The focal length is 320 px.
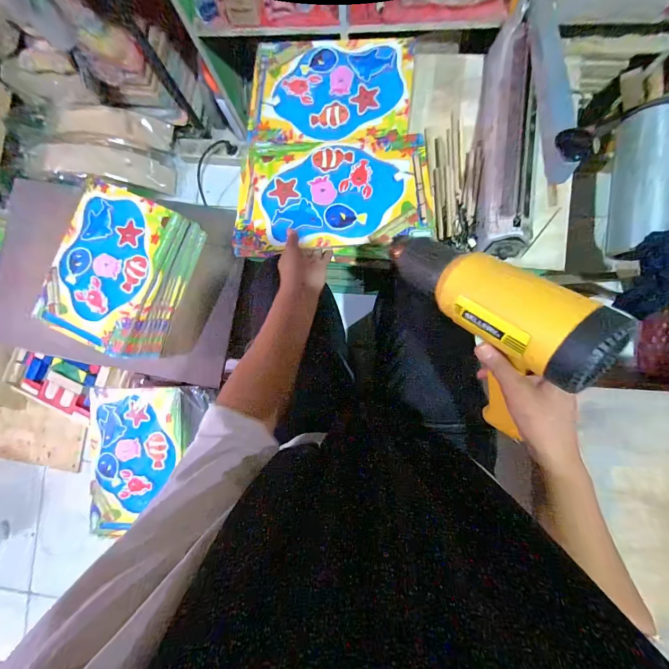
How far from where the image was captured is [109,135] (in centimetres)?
86.1

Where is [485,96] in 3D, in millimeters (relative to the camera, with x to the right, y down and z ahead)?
(277, -438, 587)

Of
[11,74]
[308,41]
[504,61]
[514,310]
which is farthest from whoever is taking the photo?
[11,74]

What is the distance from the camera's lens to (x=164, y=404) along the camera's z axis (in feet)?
2.28

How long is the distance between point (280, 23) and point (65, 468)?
4.217 ft

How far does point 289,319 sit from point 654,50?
834 millimetres

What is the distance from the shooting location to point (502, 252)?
545mm

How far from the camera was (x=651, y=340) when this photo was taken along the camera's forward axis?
2.636ft

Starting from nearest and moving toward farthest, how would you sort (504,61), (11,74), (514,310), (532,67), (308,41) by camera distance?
(514,310) < (532,67) < (504,61) < (308,41) < (11,74)

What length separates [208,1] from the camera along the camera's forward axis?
592 millimetres

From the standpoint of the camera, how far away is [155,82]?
33.44 inches

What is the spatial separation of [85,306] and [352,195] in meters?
0.56

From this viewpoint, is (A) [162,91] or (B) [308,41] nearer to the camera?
(B) [308,41]

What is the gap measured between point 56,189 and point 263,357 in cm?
98.3

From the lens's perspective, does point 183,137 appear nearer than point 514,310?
No

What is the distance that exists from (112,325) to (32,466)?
0.75 meters

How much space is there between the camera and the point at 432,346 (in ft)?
1.58

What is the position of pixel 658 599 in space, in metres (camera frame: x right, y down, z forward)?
(0.489, 0.399, 0.482)

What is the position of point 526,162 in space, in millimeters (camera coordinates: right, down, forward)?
(303, -271, 503)

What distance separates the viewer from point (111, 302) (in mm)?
634

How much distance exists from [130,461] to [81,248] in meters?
0.46

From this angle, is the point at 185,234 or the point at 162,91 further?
the point at 162,91

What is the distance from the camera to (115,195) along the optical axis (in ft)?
2.10
